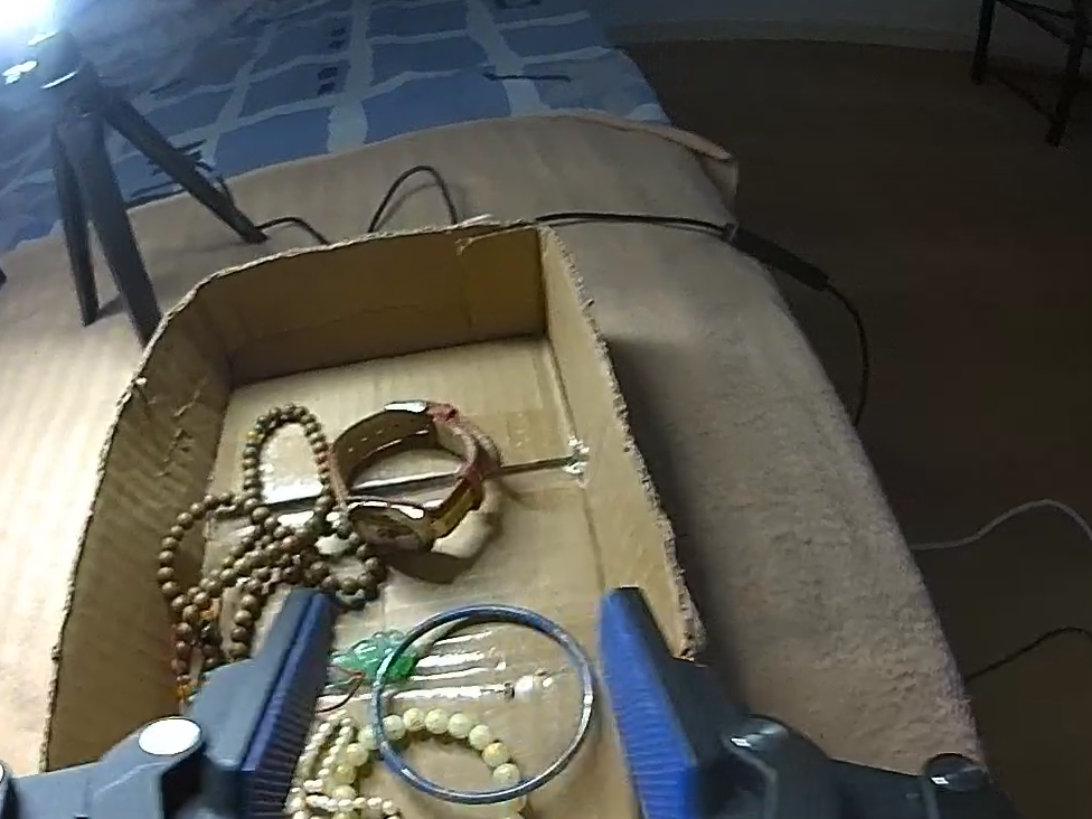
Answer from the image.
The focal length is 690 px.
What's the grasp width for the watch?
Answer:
~5.7 centimetres
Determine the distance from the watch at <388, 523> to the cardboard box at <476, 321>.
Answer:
~11.4 centimetres
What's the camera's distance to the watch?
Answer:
~24.0 centimetres
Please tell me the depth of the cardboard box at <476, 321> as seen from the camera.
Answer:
~31.3 centimetres
